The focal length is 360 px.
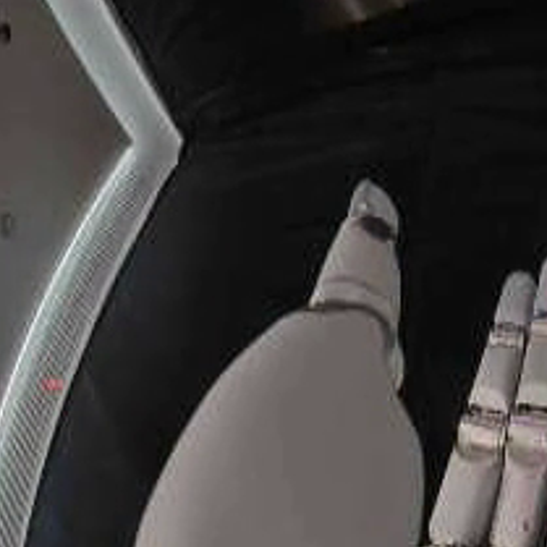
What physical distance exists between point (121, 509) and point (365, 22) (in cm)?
151.3

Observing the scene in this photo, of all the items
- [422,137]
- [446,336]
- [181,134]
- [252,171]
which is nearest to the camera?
[446,336]

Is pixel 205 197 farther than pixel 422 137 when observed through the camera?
Yes

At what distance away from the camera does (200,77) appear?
1668 mm

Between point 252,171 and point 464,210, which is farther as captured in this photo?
point 252,171

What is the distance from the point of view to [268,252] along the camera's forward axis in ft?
3.719

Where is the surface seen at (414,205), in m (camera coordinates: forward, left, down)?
(0.889, -0.360, -0.152)

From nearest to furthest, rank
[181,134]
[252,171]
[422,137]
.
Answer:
[422,137] < [252,171] < [181,134]

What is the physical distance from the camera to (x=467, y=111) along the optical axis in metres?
0.959

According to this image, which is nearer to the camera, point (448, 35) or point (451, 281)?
point (451, 281)

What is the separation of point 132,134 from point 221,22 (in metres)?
0.625

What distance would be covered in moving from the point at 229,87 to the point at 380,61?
71.3cm

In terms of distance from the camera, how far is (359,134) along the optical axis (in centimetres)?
117.6

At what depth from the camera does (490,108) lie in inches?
35.96

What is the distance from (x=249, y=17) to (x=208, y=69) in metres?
0.333

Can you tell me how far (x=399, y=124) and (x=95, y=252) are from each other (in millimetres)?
1377

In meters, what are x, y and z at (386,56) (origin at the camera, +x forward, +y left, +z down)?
(1.222, -0.365, -0.659)

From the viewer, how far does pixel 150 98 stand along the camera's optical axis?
1791 mm

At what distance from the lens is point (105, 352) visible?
148.2cm

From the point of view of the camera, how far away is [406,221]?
2.878 ft

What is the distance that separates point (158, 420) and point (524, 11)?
60.37 inches

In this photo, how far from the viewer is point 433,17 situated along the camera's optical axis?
1039 mm

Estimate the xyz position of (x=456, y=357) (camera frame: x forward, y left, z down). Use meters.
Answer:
(0.635, -0.358, 0.130)
